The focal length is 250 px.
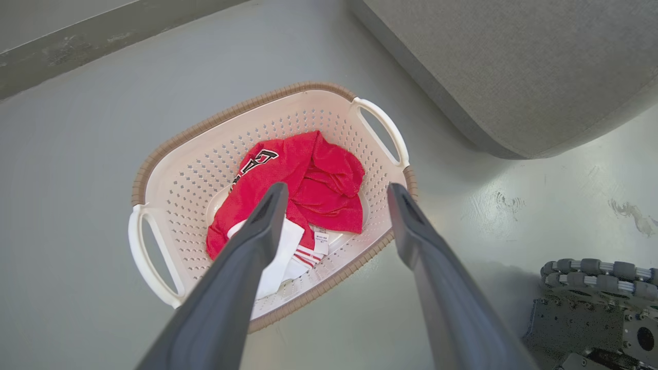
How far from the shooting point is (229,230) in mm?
337

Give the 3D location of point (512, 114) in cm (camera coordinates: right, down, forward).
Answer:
(24.2, -8.2, 32.4)

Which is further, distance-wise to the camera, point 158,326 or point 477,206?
point 477,206

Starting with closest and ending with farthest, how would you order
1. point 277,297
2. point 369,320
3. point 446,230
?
point 277,297 → point 369,320 → point 446,230

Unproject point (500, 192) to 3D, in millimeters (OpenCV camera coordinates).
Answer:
(324, 30, 464)

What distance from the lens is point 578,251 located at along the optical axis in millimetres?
442

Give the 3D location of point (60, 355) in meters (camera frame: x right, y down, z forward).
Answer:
(-0.369, 0.248, 0.315)

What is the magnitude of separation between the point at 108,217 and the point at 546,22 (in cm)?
62.4

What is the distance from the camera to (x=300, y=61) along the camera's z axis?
515 mm

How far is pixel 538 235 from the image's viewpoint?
44.4 cm

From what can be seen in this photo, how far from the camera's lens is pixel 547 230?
1.471ft

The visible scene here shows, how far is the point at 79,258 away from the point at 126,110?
253 mm

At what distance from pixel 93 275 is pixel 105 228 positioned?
6.9cm

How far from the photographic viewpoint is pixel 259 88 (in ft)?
1.582

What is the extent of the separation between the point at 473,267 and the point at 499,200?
138mm

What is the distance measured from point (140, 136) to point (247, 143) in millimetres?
220

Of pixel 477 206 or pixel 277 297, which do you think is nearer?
pixel 277 297

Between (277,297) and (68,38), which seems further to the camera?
(68,38)

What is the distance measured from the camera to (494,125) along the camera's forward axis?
353 mm

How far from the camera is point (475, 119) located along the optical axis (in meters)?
0.373

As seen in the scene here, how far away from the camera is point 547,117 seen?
0.975ft

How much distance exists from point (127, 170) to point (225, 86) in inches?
8.81

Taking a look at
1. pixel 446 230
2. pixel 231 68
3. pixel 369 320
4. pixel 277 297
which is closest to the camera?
pixel 277 297
